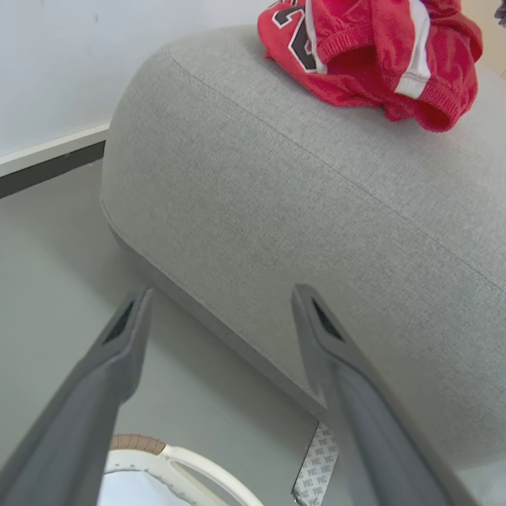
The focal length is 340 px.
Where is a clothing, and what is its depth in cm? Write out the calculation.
Pixel: (377, 53)
Opposite edges: (280, 65), (474, 65)
Apparent span = 474 - 280 = 194 px
True span: about 16.5 cm
Distance from the camera = focal length * true span / apparent span = 340 * 16.5 / 194 = 28.9 cm
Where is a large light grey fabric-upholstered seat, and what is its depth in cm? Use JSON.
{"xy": [274, 190], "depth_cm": 30.8}
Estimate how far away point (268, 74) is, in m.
0.326
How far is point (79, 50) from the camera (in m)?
0.512
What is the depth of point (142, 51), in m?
0.617
